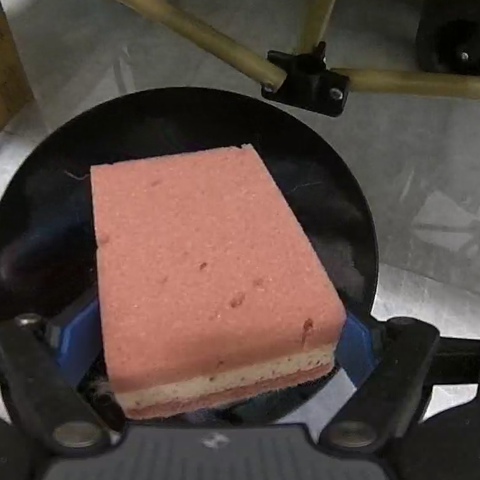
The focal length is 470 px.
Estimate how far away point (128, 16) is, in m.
0.787
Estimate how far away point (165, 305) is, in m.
0.119
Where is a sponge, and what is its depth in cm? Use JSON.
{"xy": [211, 267], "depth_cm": 13.0}
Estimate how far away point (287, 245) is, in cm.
13.7
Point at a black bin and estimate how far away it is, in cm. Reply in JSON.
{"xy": [27, 235], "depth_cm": 27.0}
